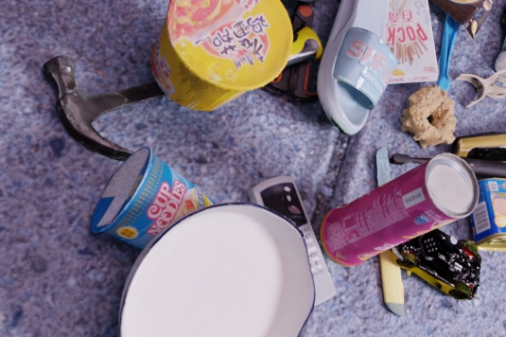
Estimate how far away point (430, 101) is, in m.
1.194
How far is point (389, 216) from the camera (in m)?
0.921
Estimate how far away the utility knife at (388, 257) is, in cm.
106.4
